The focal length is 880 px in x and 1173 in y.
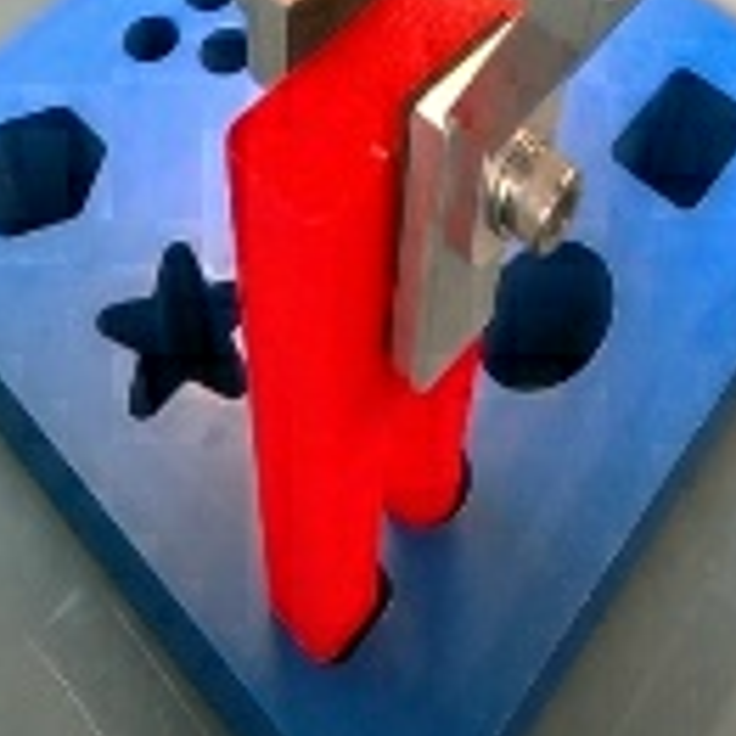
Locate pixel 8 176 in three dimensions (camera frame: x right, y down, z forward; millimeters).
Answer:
(-115, -46, 279)

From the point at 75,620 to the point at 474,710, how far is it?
0.123 meters

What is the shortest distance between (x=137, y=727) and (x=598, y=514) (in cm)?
12.9

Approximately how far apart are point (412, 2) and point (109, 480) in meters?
0.121

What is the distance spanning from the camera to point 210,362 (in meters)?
0.265

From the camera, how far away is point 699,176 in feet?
0.983

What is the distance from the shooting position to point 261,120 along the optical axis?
12.4 centimetres

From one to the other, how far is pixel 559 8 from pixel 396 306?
0.041 meters

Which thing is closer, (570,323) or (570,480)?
(570,480)

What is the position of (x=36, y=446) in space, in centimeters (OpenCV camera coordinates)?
(-9.2, 1.6, 23.9)

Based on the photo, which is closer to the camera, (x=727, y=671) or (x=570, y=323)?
(x=727, y=671)

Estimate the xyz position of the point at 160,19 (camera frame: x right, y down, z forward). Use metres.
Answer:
(-0.070, -0.087, 0.297)

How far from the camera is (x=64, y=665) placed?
0.241 metres

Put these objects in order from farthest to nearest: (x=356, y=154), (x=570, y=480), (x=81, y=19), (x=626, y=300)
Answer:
(x=81, y=19) → (x=626, y=300) → (x=570, y=480) → (x=356, y=154)

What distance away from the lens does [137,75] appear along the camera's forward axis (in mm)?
282

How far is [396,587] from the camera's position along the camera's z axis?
0.201 meters

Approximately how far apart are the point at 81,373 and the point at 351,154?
5.17 inches

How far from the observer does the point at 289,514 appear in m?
0.162

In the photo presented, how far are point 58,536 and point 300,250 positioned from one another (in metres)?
0.172

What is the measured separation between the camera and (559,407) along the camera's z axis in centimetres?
22.5

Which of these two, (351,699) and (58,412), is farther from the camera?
(58,412)

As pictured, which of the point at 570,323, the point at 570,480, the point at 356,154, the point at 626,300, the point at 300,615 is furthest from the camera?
the point at 570,323

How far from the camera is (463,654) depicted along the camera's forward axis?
0.637 feet
